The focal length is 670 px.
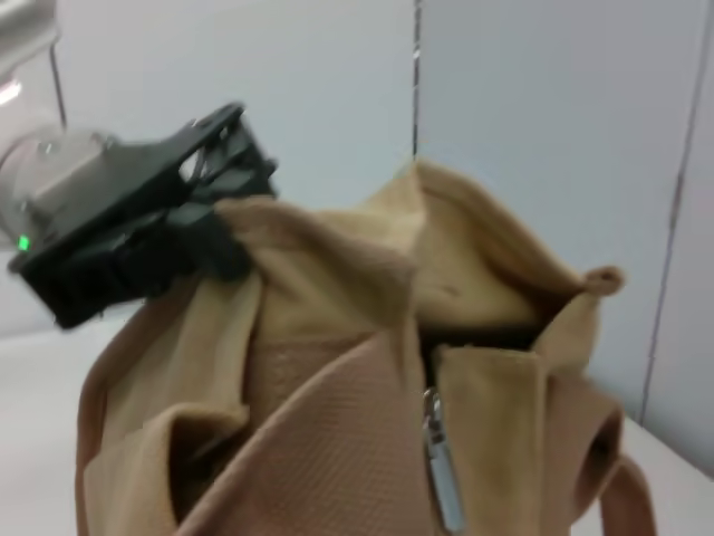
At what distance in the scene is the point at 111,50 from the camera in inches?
27.16

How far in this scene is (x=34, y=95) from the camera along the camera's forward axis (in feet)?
2.23

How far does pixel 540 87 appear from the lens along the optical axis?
0.65m

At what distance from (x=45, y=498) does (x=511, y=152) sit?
0.54m

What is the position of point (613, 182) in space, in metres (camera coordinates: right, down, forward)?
(0.214, -0.075, 0.586)

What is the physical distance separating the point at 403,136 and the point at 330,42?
5.81 inches

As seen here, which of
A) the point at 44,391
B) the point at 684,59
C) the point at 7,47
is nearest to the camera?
the point at 7,47

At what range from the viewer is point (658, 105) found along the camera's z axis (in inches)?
20.62

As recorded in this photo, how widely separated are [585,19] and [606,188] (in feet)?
0.47

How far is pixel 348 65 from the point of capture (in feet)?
2.56

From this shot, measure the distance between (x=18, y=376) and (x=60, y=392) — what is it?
0.06 meters

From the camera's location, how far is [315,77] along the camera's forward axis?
773 millimetres

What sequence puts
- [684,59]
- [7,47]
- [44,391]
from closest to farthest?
1. [7,47]
2. [684,59]
3. [44,391]

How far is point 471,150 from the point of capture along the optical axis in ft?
2.56

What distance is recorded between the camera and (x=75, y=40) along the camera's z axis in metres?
0.68

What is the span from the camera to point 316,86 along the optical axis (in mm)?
778

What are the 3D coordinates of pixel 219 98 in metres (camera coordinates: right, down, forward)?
(-0.159, -0.188, 0.746)

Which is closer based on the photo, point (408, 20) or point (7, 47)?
point (7, 47)

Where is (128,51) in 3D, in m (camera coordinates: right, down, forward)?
(-0.240, -0.222, 0.696)

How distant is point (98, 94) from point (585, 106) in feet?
1.58

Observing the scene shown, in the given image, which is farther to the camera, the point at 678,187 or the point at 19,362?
the point at 19,362

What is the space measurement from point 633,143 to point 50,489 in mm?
537

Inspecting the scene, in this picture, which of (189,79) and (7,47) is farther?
(189,79)
